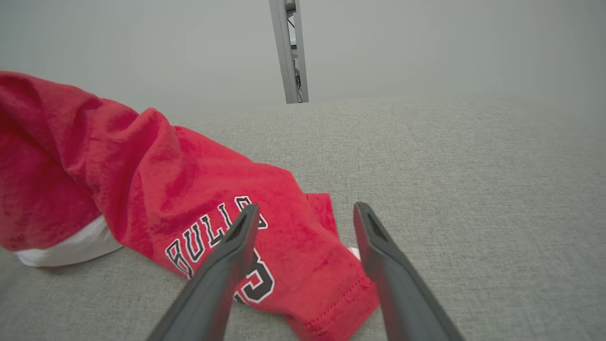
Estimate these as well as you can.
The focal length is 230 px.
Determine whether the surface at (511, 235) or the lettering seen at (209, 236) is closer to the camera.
the lettering seen at (209, 236)
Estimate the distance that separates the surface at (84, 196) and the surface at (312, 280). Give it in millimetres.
160mm
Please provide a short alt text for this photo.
A gripper's two dark fingers reach toward a red piece of clothing on a grey textured surface.
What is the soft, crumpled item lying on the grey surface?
A red Bulls jersey
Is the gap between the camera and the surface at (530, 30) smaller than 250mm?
no
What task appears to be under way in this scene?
The gripper appears to be handling a piece of clothing, possibly to spread it out or fold it.
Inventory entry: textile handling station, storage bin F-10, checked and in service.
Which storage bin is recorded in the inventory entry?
The recorded storage bin is F-10.
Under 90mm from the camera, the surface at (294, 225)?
no
